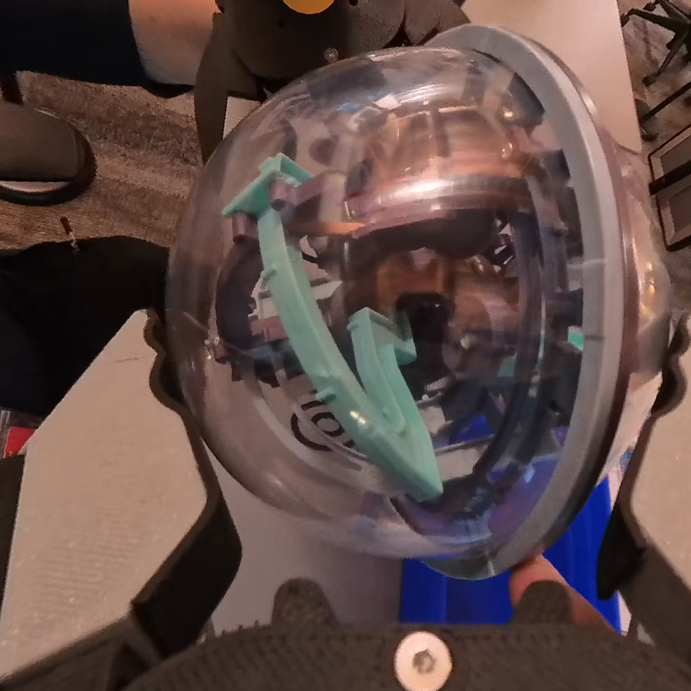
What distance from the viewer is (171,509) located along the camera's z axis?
7.5 centimetres

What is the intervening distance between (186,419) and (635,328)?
3.60 inches

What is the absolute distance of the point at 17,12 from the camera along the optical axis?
330mm

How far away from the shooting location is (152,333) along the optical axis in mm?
119

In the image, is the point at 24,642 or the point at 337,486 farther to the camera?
the point at 337,486

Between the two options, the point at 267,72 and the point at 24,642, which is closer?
the point at 24,642

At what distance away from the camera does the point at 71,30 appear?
1.084 feet

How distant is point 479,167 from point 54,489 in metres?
0.10

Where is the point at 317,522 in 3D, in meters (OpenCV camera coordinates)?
(-0.006, 0.045, 0.126)

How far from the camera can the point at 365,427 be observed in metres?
0.10

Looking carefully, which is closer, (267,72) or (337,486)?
(337,486)

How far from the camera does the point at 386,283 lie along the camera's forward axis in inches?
4.36

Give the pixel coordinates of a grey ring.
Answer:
(589, 261)

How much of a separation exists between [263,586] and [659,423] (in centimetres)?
43.8

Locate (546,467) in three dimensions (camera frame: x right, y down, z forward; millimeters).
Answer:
(46, 28, 102)

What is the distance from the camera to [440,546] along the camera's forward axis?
0.380 ft

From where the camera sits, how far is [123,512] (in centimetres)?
7.6

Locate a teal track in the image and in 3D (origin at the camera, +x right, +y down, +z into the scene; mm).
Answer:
[332, 359], at (-2, 3, 104)

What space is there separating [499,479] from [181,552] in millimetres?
69
